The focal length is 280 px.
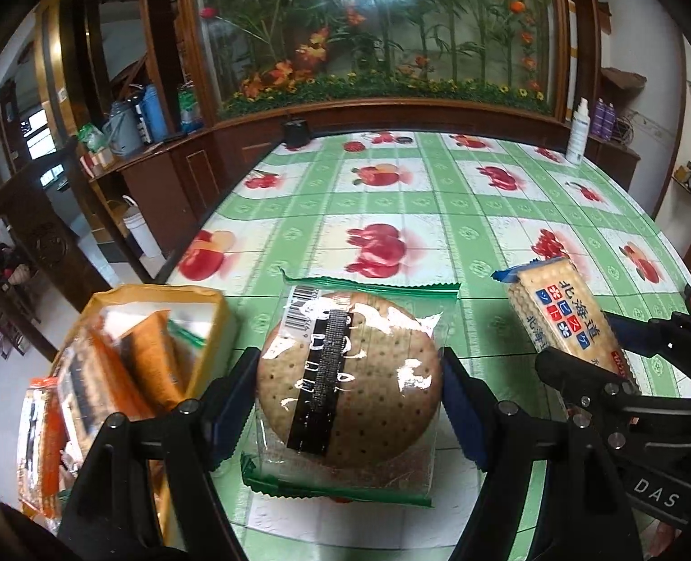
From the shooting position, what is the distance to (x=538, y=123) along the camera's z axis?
0.94 m

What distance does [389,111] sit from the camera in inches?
40.77

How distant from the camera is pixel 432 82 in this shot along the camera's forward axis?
96.7 centimetres

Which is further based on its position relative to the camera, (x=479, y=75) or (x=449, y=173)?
(x=479, y=75)

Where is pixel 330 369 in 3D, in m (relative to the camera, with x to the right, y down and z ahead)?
(-0.006, 0.034, 0.101)

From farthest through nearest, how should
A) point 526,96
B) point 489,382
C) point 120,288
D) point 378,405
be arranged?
point 526,96
point 120,288
point 489,382
point 378,405

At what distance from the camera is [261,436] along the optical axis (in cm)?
9.0

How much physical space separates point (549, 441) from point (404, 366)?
0.06 metres

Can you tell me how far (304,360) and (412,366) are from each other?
0.04 metres

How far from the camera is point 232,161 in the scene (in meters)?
1.23

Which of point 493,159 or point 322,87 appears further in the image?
point 322,87

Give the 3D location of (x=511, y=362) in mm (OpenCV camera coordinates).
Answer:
(124, 62, 174)

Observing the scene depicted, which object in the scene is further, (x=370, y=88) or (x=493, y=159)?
(x=370, y=88)

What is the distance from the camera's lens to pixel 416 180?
0.38m

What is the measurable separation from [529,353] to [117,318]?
0.39m

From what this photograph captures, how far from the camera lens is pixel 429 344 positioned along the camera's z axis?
106mm

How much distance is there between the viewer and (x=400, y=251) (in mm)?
274

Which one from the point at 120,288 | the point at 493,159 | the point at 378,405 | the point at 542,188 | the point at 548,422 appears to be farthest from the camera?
the point at 493,159

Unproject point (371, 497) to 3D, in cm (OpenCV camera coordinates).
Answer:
(0.9, 8.0, 7.9)

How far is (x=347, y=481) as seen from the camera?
82 mm

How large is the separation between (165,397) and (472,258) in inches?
11.10

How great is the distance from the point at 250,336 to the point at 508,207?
1.131 feet

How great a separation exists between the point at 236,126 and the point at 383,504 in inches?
55.52
